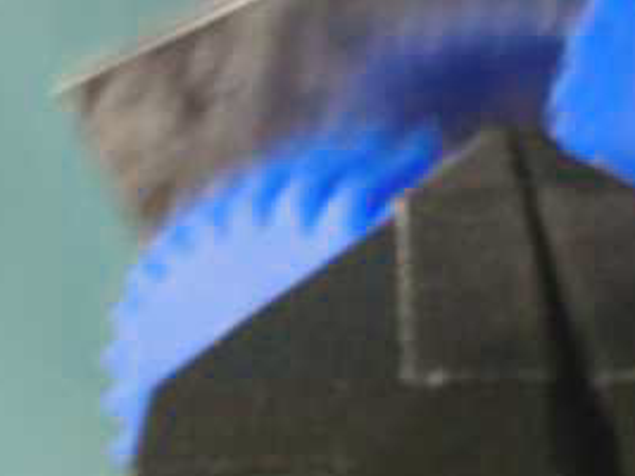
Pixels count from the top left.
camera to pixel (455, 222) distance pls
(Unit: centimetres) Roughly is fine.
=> 12 centimetres
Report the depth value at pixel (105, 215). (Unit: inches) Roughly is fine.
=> 10 inches
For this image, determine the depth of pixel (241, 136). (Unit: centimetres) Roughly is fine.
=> 21 centimetres
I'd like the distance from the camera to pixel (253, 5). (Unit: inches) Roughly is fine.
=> 8 inches
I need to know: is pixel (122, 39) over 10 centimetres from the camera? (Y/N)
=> Y
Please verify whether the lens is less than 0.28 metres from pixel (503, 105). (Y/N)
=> Y
